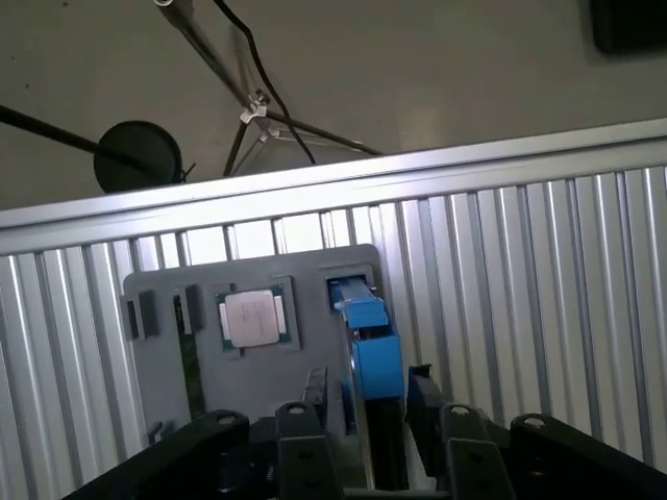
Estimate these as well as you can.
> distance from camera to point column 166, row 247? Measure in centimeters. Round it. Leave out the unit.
33
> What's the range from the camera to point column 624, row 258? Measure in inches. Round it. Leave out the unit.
13
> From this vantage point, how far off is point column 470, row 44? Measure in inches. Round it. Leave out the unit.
44
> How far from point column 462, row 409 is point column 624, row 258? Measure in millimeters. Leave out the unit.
309
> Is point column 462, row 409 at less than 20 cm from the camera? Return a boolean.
true
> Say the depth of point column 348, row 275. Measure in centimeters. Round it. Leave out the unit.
31
